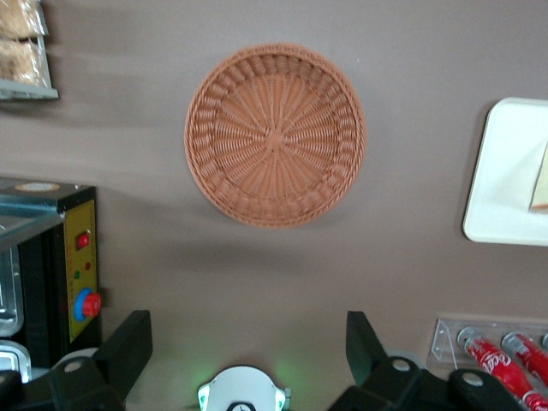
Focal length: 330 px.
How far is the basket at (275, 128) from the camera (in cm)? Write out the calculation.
Physical size: about 29.0 cm
Opposite edges: (275, 44), (275, 227)
Apparent size = 227 - 44 = 183 px
Distance from the camera = focal length * physical size / apparent size = 330 * 29.0 / 183 = 52.3 cm
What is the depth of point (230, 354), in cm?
70.1
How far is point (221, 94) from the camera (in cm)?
54.6
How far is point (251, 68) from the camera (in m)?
0.530
